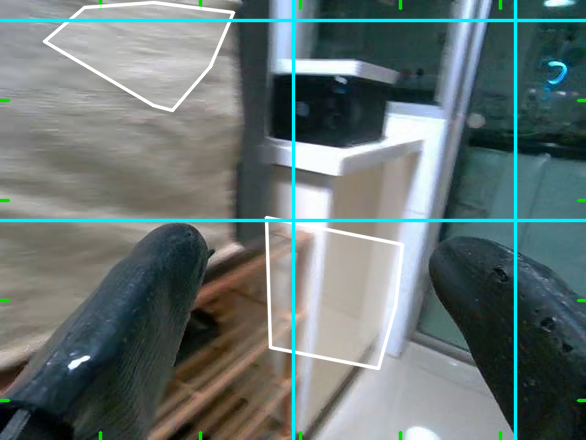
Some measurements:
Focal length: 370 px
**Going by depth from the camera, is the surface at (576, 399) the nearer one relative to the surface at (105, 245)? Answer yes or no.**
yes

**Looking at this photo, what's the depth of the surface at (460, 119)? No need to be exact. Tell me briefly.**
About 1.06 meters.

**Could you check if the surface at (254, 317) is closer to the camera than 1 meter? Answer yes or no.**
yes

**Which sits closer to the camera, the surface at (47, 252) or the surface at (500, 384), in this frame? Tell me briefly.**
Going with the surface at (500, 384).

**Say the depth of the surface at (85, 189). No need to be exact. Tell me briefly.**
0.34 meters or so.

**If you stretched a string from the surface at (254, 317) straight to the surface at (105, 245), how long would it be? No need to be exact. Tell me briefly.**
Around 0.42 meters, point to point.

